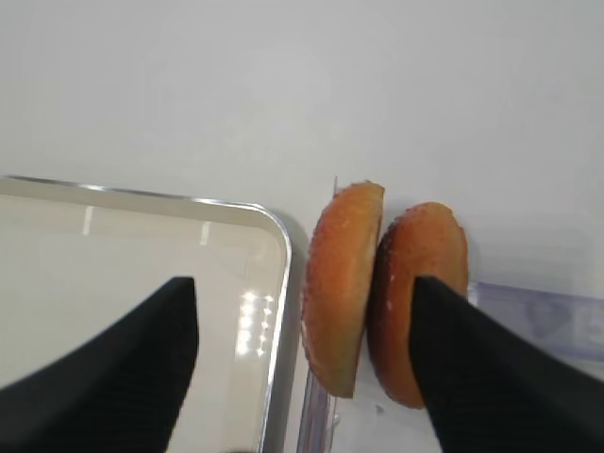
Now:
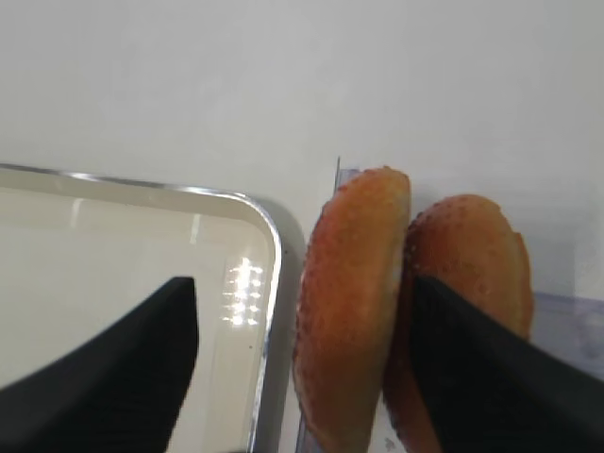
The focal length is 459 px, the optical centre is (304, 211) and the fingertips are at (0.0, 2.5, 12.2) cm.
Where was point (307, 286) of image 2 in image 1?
[311, 263]
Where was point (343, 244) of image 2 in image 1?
[335, 232]
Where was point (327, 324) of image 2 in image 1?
[325, 285]
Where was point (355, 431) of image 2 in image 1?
[345, 360]
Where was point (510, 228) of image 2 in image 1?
[456, 224]
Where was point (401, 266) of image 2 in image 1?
[375, 245]
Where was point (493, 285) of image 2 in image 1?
[440, 260]
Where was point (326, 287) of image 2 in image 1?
[323, 261]
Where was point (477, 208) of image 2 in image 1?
[434, 210]
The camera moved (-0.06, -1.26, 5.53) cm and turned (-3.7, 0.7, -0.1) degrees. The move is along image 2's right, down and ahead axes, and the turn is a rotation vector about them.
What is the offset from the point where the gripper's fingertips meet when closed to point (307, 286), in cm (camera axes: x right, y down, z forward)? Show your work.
Same point in image 1: (311, 263)
Lens distortion: small
With the camera's turn undone = (311, 263) rotated by (3.7, -0.7, 0.1) degrees = (305, 233)
Shift in y = 233 − 286 = -53 px
Pixels from centre = 233 − 211 = 22 px
Depth = (focal length × move down − pixels from centre × move ahead) / shift = (459 × (-1.26) − 22 × 5.53) / (-53) = (-578.34 − 121.66) / (-53) = -700 / (-53) = 13.2 cm
Right of the camera = (x − centre x) × depth / focal length = (307 − 304) × 13.2 / 459 = 0.1 cm
Down from the camera = (y − centre y) × depth / focal length = (286 − 211) × 13.2 / 459 = 2.2 cm
Offset = (right, down, depth) − fingertips = (0.1, 2.2, 13.2) − (0.0, 2.5, 12.2) = (0.1, -0.3, 1.0) cm
If I closed now, would that point be between the fingertips? maybe
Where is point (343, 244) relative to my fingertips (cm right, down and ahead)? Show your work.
Same point in image 1: (335, 232)
Lens distortion: small
With the camera's turn undone = (335, 232) rotated by (3.7, -0.7, 0.1) degrees = (329, 202)
Shift in y = 202 − 244 = -42 px
Pixels from centre = 202 − 211 = -9 px
Depth = (focal length × move down − pixels from centre × move ahead) / shift = (459 × (-1.26) − (-9) × 5.53) / (-42) = (-578.34 − (-49.77)) / (-42) = -528.57 / (-42) = 12.6 cm
Right of the camera = (x − centre x) × depth / focal length = (343 − 304) × 12.6 / 459 = 1.1 cm
Down from the camera = (y − centre y) × depth / focal length = (244 − 211) × 12.6 / 459 = 0.9 cm
Offset = (right, down, depth) − fingertips = (1.1, 0.9, 12.6) − (0.0, 2.5, 12.2) = (1.1, -1.6, 0.4) cm
If I closed now, would that point be between the fingertips? maybe
